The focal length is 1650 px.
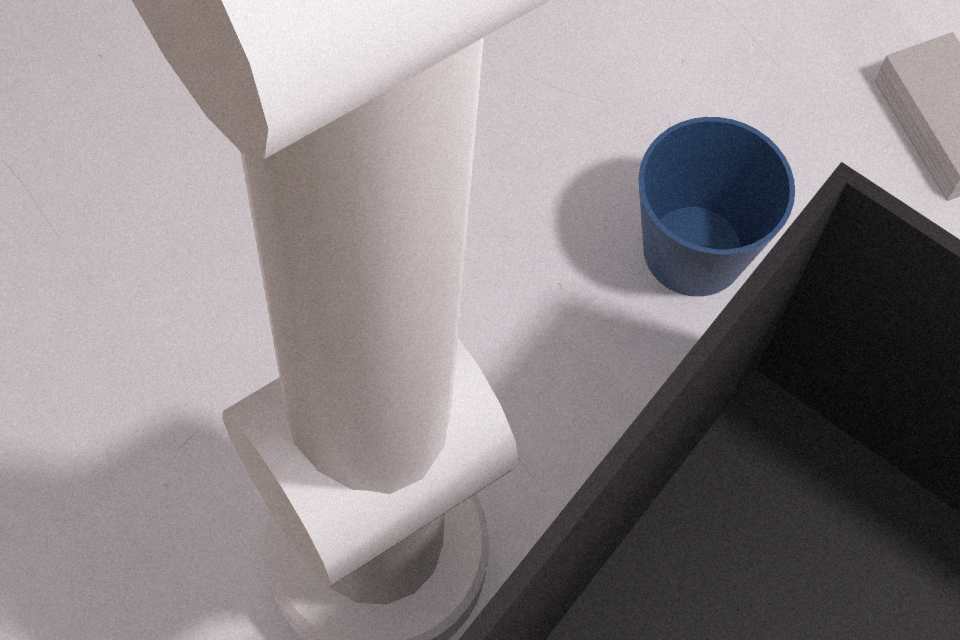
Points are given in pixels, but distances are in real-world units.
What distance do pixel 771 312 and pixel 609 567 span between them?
17.2 cm

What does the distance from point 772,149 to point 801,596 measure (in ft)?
0.802

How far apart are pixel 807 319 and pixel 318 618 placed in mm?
295

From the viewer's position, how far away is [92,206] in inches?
38.30

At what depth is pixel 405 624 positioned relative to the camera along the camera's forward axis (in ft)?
2.759

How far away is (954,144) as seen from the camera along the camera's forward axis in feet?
3.211

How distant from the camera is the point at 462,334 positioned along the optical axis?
0.948 metres

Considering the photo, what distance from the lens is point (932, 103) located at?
0.990 m

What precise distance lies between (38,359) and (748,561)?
410 millimetres

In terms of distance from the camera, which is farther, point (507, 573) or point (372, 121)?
point (507, 573)

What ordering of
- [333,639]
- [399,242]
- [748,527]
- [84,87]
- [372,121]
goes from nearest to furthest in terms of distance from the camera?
[372,121] → [399,242] → [333,639] → [748,527] → [84,87]

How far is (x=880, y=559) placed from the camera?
898 millimetres

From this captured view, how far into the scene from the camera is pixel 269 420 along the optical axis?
68.5 cm

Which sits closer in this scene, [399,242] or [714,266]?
[399,242]

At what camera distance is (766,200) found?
36.81 inches

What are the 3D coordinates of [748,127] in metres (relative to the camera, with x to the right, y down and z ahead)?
(0.149, -0.107, 0.919)

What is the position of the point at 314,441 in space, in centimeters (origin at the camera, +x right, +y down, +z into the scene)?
(-6.4, 4.7, 64.1)
